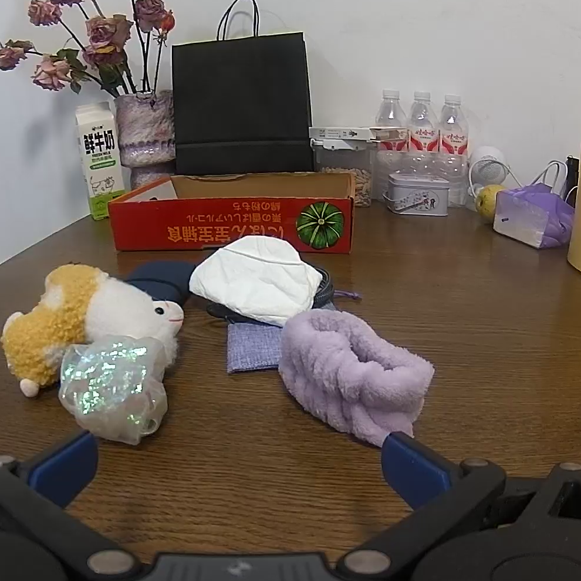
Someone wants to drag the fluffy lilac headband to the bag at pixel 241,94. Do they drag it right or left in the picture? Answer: Left.
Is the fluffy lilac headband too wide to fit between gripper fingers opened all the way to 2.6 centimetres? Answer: Yes.
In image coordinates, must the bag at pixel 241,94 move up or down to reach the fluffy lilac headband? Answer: Down.
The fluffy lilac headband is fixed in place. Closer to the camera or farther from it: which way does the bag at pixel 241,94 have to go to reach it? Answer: Closer.
